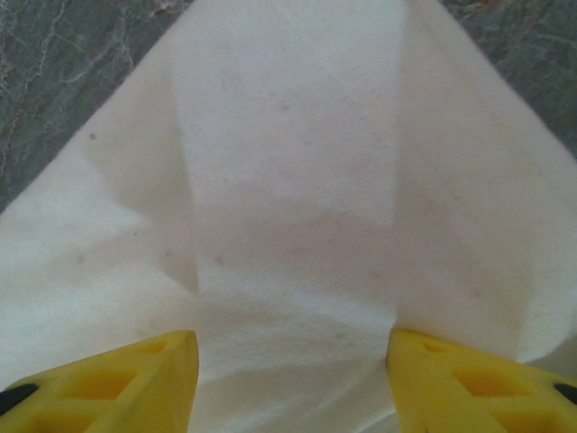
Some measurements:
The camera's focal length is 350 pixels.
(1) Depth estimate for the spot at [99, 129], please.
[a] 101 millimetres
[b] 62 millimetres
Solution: a
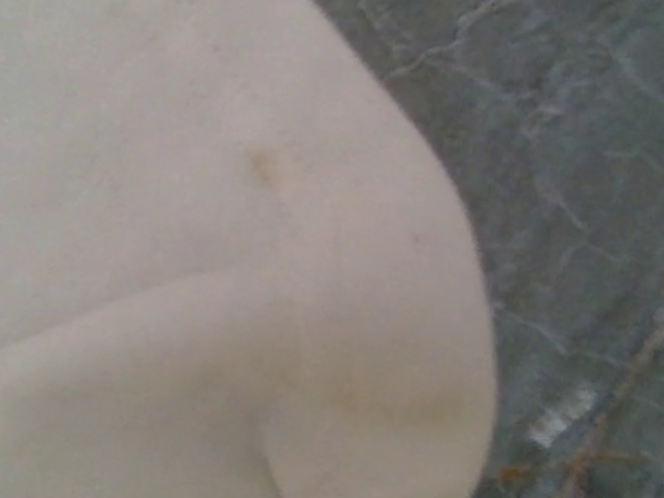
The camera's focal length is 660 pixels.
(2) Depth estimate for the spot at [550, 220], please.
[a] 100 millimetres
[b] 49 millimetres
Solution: a
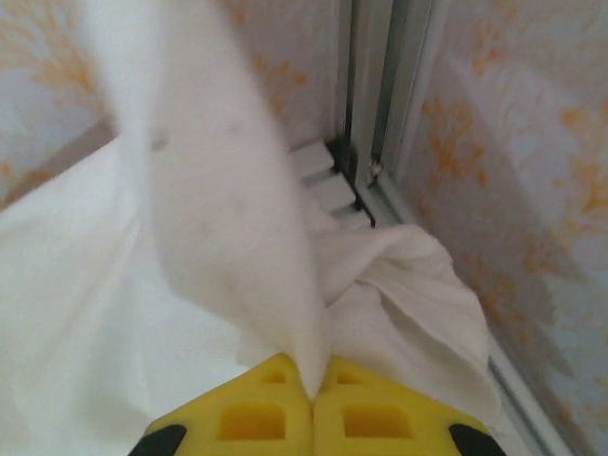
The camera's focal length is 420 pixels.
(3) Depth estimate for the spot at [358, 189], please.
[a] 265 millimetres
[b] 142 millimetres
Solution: a
